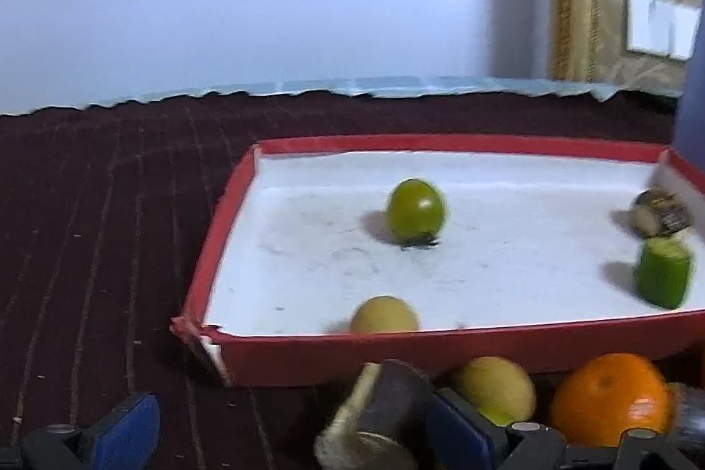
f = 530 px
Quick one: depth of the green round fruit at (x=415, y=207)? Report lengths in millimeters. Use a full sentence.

From the viewpoint of this photo, the green round fruit at (x=415, y=207) is 278 millimeters away.

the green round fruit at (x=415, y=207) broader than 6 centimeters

No

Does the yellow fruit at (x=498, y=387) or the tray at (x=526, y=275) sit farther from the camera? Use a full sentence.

Between the yellow fruit at (x=498, y=387) and the tray at (x=526, y=275), the one lying at greater depth is the tray.

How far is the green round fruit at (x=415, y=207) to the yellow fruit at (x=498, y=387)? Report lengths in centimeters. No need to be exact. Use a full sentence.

The Euclidean distance from the green round fruit at (x=415, y=207) to the yellow fruit at (x=498, y=387) measures 13 centimeters.

